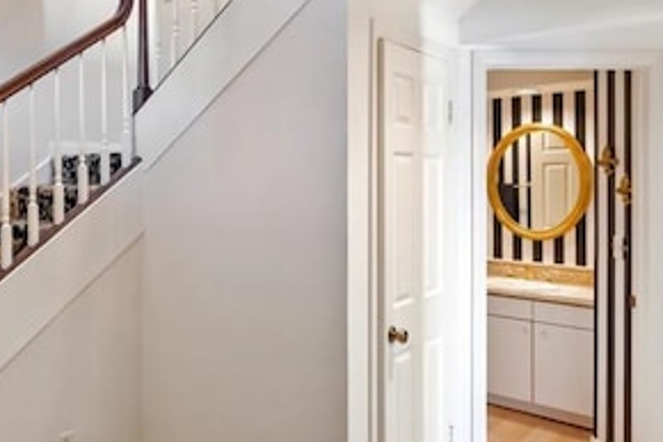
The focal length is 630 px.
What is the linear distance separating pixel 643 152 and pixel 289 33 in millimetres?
1938

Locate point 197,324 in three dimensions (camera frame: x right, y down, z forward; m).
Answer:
(-0.60, 0.44, 2.71)

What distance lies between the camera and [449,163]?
3.05 m

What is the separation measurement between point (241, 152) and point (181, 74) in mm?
508

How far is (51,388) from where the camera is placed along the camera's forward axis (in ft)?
8.19

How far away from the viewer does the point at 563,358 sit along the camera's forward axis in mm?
4185

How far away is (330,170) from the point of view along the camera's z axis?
2288 mm

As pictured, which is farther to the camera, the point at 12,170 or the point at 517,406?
the point at 517,406

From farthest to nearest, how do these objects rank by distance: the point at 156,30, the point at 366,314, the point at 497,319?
1. the point at 497,319
2. the point at 156,30
3. the point at 366,314

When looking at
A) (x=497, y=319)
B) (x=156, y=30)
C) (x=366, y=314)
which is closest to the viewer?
(x=366, y=314)

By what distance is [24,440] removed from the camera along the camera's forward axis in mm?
2398

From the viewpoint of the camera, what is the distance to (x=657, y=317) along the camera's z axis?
11.0ft

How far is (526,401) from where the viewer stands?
4.35m

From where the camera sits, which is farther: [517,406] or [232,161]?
[517,406]

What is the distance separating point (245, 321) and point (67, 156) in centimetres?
164

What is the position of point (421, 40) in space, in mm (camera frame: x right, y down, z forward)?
(350, -765, 2751)

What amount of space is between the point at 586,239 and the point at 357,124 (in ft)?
8.52

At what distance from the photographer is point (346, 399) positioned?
91.1 inches

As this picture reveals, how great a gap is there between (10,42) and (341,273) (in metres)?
2.41

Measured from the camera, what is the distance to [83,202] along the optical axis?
8.56ft

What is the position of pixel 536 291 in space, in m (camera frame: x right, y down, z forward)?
(1.20, 0.42, 4.33)

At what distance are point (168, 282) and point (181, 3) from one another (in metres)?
2.11

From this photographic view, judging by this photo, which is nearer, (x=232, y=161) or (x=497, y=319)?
(x=232, y=161)
